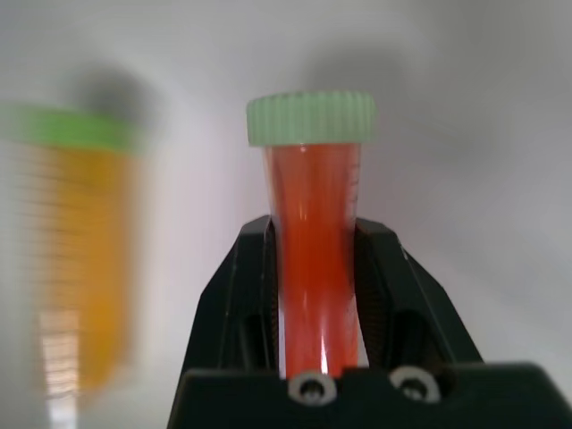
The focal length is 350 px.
Please work out how wide the green cap at (328, 116) is.
Answer:
around 1.1 centimeters
I want to know how far the green cap at (328, 116) is from the camera.
Answer:
around 7.7 centimeters
Longest visible extent of the green cap at (328, 116)?
Answer:
around 3.1 centimeters
